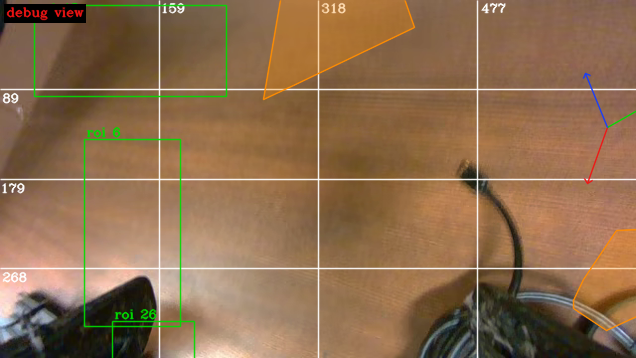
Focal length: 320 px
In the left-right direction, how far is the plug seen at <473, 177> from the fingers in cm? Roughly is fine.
right by 13cm
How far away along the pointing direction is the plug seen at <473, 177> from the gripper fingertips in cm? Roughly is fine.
18cm
